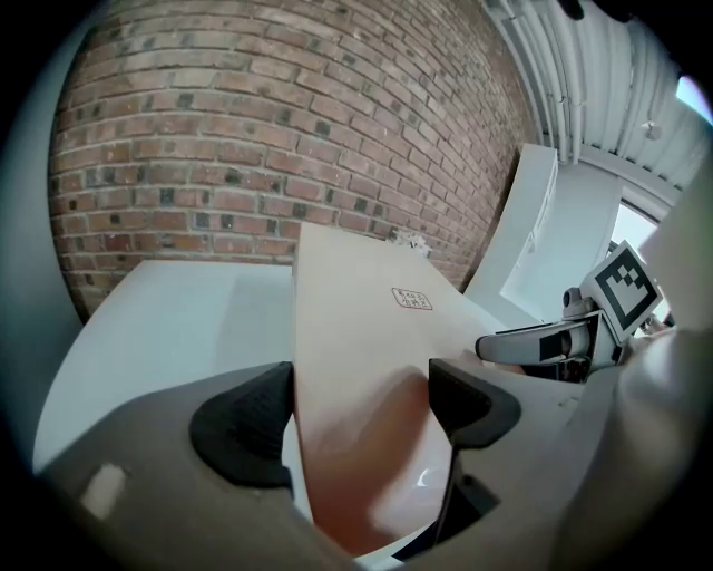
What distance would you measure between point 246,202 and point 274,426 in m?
0.470

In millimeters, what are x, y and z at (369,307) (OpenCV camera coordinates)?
(8, 20, 125)

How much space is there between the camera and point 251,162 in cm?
31.5

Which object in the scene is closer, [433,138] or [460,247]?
[433,138]

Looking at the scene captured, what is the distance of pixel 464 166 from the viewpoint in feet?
2.114

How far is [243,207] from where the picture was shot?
36.2 centimetres

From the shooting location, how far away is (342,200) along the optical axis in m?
0.484

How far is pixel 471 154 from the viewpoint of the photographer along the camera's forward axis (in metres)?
0.626

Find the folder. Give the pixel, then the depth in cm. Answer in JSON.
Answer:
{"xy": [369, 323], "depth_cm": 11.6}

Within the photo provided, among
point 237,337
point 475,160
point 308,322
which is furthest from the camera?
point 475,160

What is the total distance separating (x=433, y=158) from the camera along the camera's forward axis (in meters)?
0.551

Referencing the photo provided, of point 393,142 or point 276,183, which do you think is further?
point 393,142

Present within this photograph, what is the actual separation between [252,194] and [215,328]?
12.86 inches

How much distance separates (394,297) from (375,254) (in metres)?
0.063

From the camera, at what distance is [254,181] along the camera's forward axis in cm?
34.3

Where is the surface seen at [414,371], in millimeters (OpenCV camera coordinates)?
(38, 62, 103)

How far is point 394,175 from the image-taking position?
0.521 meters

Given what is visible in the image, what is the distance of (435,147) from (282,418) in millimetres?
824
